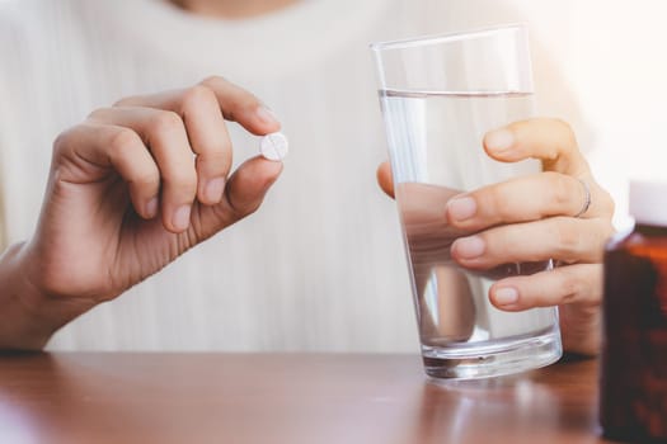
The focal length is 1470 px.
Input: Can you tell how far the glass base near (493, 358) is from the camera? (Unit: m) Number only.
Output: 0.617
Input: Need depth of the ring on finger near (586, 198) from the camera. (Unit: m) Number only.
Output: 0.670
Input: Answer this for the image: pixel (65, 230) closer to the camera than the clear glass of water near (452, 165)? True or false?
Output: False
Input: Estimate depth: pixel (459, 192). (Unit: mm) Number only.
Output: 608
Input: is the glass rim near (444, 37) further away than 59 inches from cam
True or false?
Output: False
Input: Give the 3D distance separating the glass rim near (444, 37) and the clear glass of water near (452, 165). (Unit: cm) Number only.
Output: 5.3
